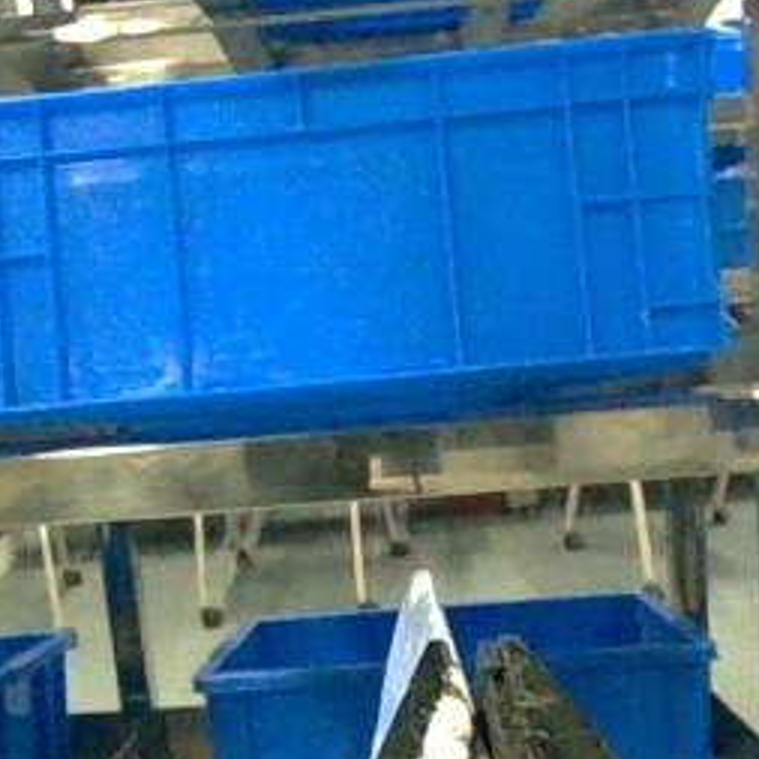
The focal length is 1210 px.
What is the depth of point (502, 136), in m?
0.608
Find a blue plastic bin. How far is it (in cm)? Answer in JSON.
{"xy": [403, 238], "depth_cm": 61.1}
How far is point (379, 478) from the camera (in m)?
0.612
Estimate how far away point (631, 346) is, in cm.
60.5
